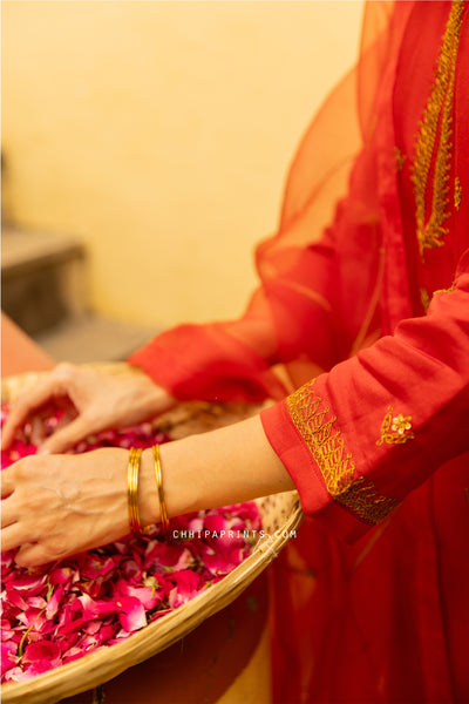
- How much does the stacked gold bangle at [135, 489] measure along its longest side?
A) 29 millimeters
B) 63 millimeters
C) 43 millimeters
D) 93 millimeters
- B
